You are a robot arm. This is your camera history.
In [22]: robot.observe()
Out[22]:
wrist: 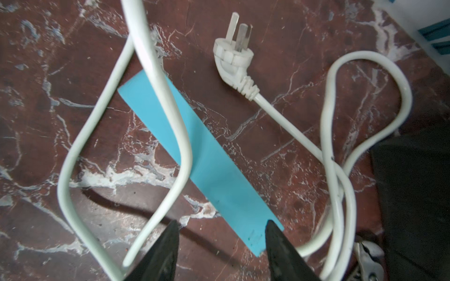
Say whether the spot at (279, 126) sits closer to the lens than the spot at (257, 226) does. no
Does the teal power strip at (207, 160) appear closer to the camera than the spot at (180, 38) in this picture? yes
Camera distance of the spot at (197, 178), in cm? 11.3
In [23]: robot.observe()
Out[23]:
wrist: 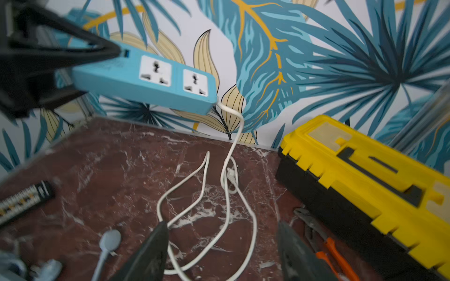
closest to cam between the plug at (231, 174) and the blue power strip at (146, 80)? blue power strip
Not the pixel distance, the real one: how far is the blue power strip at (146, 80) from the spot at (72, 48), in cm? 6.2
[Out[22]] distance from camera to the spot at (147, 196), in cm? 15.9
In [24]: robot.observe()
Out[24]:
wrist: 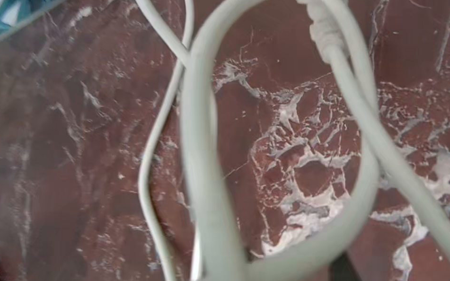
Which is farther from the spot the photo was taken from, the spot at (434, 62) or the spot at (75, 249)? spot at (75, 249)
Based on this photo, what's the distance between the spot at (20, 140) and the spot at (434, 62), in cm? 50.6
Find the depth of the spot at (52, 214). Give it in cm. 40.9
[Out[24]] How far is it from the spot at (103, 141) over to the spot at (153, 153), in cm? 8.2
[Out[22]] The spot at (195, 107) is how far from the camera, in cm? 15.7
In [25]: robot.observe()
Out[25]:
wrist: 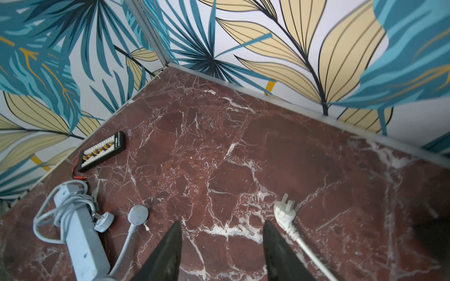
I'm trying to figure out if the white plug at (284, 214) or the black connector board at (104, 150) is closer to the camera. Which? white plug
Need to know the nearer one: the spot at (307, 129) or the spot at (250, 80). spot at (307, 129)
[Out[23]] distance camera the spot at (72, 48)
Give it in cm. 14.0
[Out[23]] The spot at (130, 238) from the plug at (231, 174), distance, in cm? 30.2
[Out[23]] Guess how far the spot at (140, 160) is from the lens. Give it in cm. 54.4
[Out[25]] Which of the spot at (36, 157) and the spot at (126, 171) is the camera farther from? spot at (36, 157)
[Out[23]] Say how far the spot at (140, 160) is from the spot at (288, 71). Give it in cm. 54.9
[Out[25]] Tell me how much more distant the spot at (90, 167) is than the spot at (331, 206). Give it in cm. 19.5
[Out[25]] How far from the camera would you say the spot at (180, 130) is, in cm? 45.8
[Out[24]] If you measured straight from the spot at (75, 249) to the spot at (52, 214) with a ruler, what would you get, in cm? 6.0
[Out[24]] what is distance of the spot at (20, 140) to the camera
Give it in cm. 48.9
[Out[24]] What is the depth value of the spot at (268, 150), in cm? 23.1
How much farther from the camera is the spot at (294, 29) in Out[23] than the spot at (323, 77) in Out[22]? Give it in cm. 23.9
